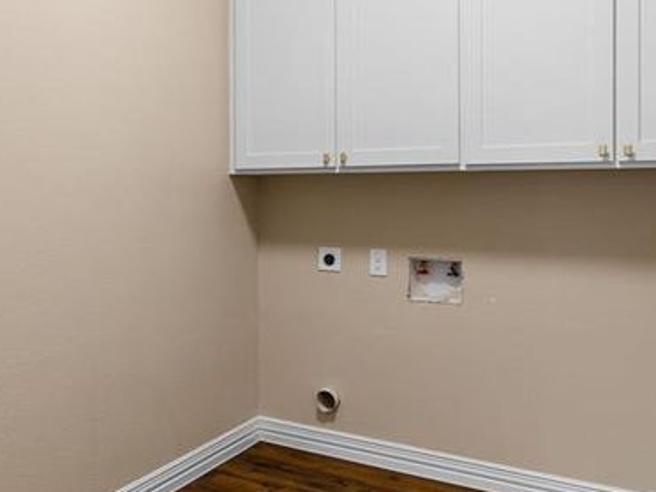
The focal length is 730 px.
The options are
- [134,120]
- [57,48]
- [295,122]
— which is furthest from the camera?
[295,122]

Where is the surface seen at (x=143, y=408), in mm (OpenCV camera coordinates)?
(-746, 647, 2892)

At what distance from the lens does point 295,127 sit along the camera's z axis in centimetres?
326

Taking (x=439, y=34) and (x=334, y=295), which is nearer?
(x=439, y=34)

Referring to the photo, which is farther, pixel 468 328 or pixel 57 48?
pixel 468 328

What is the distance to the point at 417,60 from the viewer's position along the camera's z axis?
3.03 metres

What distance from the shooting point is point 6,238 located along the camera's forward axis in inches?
85.1

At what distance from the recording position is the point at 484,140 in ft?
9.73

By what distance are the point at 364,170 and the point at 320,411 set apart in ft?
4.01

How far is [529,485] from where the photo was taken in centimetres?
326

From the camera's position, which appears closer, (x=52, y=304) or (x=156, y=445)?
(x=52, y=304)

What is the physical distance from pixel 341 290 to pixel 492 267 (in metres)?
0.68

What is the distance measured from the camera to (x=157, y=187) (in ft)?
9.53

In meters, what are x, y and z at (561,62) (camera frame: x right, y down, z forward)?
(0.82, -0.68, 2.85)

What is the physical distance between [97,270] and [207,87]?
1079 mm

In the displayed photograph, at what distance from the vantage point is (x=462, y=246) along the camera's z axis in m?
3.30

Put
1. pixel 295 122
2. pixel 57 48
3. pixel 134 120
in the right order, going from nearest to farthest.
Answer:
pixel 57 48 < pixel 134 120 < pixel 295 122

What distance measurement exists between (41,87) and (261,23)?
4.30 feet

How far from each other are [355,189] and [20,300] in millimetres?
1712

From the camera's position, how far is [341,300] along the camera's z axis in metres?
3.54

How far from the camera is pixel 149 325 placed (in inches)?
114

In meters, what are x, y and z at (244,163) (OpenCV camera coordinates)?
(-0.40, -0.39, 3.38)

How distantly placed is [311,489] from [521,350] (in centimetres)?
104
